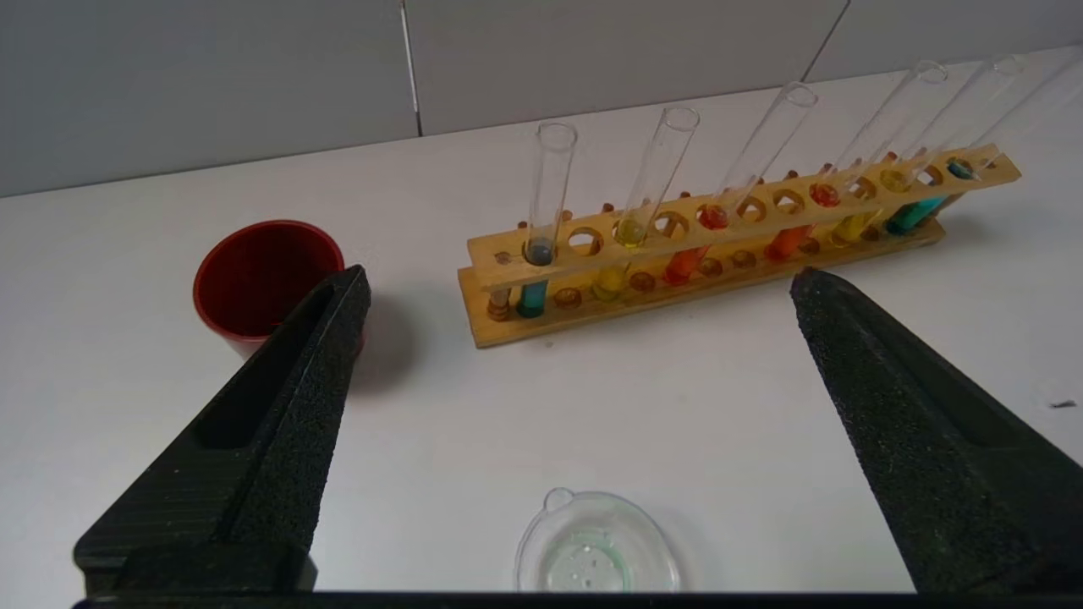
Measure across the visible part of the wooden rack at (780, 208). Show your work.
Real size ≈ 43.8 cm
Opposite edges: (463, 296), (1017, 170)
Size in pixels = √((1017 − 463)² + (296 − 170)²) = 568 px
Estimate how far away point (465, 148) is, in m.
0.498
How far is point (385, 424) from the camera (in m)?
0.364
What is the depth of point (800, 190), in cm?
38.2
